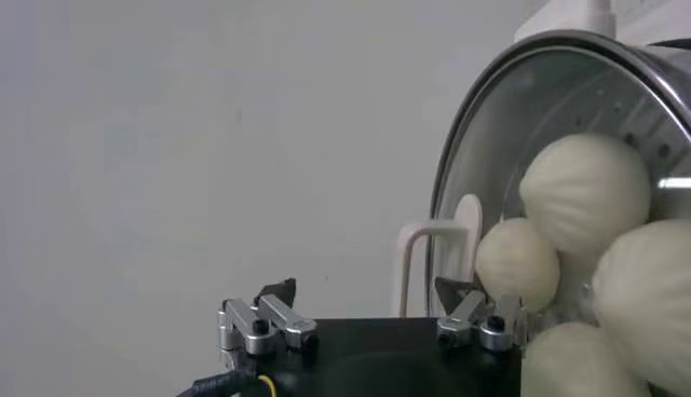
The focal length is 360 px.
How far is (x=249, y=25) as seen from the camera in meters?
0.49

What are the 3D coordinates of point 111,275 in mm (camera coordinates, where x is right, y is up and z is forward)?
(-332, -101, 501)

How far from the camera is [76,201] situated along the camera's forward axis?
0.49m

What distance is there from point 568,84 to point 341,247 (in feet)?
1.14

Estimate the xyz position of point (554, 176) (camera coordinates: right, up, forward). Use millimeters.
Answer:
(125, 17, 212)

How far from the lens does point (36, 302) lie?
0.49m

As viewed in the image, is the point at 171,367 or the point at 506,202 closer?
the point at 506,202

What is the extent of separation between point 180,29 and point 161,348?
45.3cm

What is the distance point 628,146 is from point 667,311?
0.11 m

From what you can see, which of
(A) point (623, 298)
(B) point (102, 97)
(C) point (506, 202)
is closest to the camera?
(A) point (623, 298)

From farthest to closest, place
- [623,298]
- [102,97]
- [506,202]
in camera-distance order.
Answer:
[102,97], [506,202], [623,298]

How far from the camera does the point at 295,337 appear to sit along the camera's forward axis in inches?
6.08

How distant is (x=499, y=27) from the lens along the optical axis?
506mm

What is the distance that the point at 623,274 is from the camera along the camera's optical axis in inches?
6.14

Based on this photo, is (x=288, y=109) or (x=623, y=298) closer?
(x=623, y=298)

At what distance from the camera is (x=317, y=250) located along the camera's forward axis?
51.7 cm

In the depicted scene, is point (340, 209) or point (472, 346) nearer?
point (472, 346)

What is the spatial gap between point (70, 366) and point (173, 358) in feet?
0.47

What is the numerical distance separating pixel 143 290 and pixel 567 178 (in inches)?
20.92

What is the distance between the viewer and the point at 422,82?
1.664 ft

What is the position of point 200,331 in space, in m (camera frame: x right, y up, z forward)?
(-0.209, -0.183, 0.510)

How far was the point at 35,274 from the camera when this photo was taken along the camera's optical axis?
494mm

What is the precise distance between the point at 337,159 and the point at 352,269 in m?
0.16
